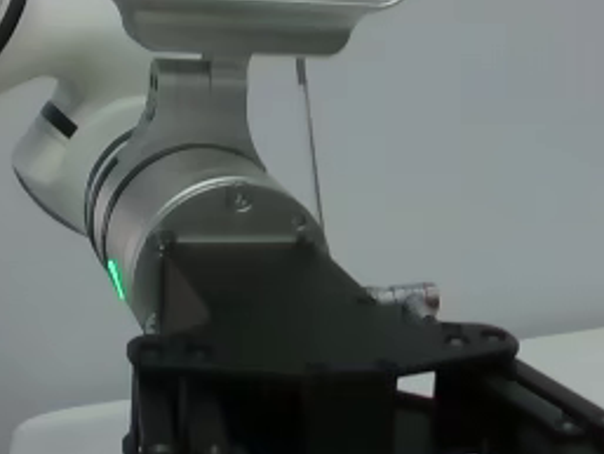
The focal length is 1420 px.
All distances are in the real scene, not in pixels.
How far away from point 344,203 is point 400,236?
0.133ft

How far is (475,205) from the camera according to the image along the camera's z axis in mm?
852

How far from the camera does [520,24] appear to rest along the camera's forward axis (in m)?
0.83

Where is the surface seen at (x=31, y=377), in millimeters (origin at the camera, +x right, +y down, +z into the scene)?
(-155, 86, 822)

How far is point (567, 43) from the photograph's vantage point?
33.11 inches

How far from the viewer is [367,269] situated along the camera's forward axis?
2.780 ft

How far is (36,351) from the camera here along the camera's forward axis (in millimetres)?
820

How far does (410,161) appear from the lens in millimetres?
839

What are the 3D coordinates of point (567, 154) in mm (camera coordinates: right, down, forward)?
(160, -44, 855)

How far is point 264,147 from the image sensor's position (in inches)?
32.45

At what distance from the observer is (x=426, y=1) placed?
822 millimetres

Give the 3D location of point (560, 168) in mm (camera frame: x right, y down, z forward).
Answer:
(156, -36, 856)

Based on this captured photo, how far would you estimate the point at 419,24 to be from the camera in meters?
0.82
